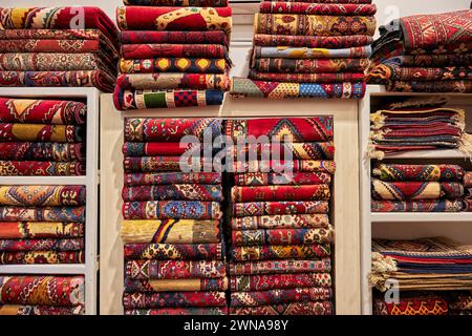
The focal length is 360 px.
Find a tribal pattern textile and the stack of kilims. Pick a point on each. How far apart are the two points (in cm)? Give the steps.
Tribal pattern textile: pixel (294, 89), depth ≈ 159.4 cm
Stack of kilims: pixel (171, 221), depth ≈ 160.8 cm
Difference in the image plane ≈ 79.7 cm
Depth difference = 160.8 − 159.4 = 1.4 cm
Total distance = √(difference in the image plane² + depth difference²) = √(79.7² + 1.4²) = 79.7 cm
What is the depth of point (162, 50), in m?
1.573
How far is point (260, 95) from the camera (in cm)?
159.2
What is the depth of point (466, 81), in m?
1.611
